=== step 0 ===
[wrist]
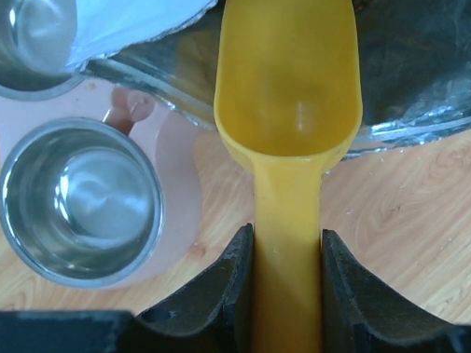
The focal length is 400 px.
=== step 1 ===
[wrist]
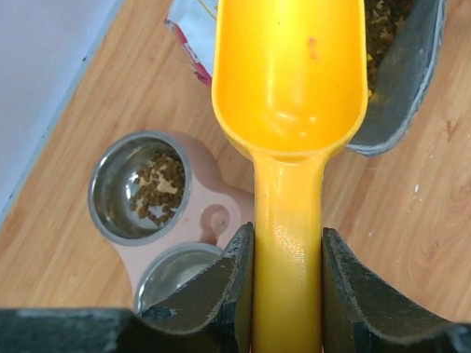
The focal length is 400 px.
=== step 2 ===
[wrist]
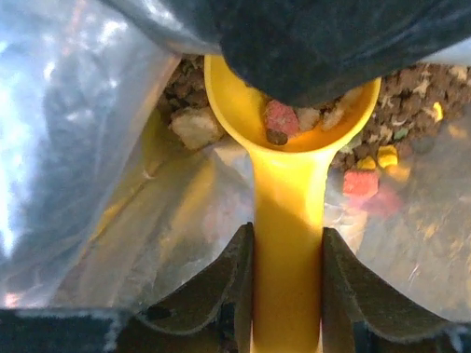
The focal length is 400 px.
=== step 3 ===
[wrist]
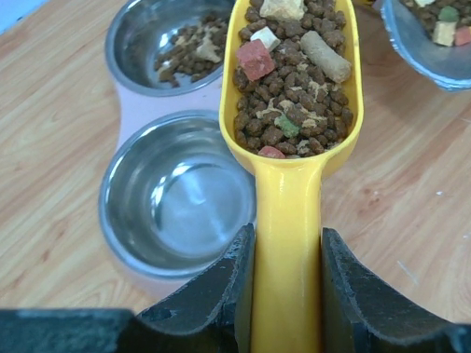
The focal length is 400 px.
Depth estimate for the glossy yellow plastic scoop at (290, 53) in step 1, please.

0.165 m

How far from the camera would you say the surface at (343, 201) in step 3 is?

0.325 m

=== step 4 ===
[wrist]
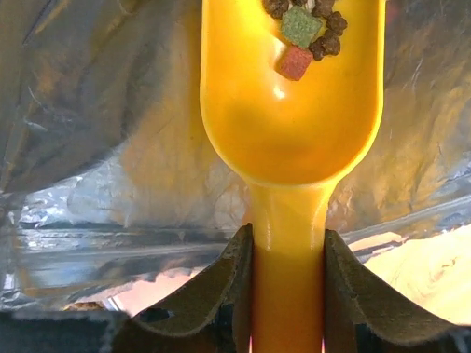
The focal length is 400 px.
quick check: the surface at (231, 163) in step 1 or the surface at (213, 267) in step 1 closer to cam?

the surface at (213, 267) in step 1

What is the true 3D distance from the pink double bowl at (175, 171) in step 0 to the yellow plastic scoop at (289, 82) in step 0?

0.190 m

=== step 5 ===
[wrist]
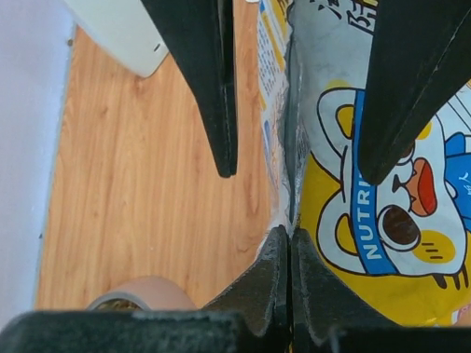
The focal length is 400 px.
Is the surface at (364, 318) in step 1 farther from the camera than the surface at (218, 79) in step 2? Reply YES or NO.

NO

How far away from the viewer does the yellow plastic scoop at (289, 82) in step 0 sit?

0.164 m

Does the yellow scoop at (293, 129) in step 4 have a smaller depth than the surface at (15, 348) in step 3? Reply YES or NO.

NO

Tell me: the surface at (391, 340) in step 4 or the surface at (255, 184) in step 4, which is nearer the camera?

the surface at (391, 340) in step 4

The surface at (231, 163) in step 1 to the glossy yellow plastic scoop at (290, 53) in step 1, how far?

0.338 m

